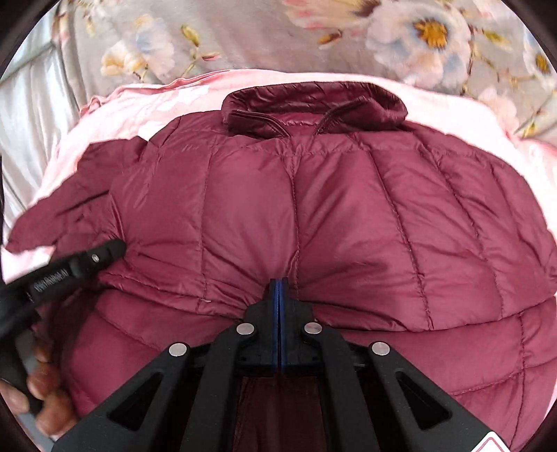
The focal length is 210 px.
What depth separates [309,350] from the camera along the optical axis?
0.07m

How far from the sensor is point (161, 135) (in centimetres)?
24.7

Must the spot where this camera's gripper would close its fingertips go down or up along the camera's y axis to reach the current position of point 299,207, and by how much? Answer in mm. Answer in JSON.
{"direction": "up", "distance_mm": 51}

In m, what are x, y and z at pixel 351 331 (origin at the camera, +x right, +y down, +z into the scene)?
(0.034, 0.048, 0.091)

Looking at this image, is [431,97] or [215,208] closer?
[215,208]

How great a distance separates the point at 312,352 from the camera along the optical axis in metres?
0.07

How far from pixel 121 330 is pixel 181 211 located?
91 millimetres

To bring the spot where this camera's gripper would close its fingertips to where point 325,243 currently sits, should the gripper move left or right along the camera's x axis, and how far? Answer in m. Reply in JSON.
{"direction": "right", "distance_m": 0.023}

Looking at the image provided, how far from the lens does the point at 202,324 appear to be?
0.328ft

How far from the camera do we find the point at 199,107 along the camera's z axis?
1.065ft

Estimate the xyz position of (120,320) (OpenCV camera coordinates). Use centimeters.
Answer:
(-10.1, 5.7, 10.0)

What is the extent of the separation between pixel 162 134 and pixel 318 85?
22.2cm

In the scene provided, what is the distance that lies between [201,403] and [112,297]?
0.398ft

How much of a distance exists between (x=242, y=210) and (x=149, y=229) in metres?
0.07

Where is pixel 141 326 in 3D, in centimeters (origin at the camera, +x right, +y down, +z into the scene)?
(-8.1, 5.6, 9.8)

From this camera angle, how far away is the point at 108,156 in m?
0.23

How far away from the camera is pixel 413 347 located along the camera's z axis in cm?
7.7

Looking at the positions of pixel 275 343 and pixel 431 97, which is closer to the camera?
pixel 275 343

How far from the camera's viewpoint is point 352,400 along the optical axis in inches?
1.64

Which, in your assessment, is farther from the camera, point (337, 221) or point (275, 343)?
point (337, 221)

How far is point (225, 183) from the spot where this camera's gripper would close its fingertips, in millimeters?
79

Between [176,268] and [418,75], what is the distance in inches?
18.67

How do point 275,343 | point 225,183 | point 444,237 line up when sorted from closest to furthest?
point 275,343 < point 444,237 < point 225,183

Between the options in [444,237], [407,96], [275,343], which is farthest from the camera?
[407,96]

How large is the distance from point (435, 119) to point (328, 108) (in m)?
0.17

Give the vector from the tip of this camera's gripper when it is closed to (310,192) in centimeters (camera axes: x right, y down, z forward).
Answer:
(1.9, -6.1, 0.6)

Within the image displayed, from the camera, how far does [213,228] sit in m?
0.12
